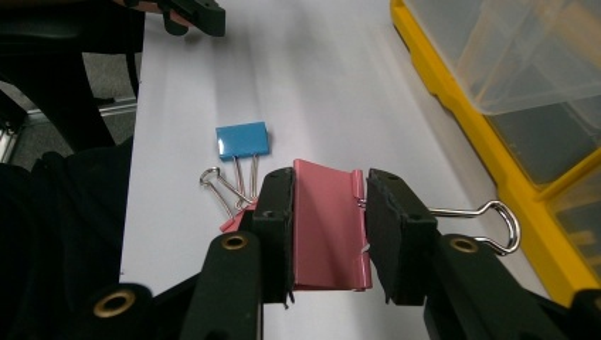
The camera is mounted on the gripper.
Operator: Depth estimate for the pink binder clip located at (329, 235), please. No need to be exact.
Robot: Roughly 10 centimetres.
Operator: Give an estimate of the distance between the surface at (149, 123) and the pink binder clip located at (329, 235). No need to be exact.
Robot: Roughly 26 centimetres.
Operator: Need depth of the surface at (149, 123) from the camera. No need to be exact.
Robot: Roughly 29 centimetres.
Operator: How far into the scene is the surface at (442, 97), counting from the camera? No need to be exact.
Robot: Roughly 27 centimetres.
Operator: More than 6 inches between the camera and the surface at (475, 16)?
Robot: Yes.
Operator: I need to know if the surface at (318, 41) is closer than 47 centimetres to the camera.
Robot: Yes.
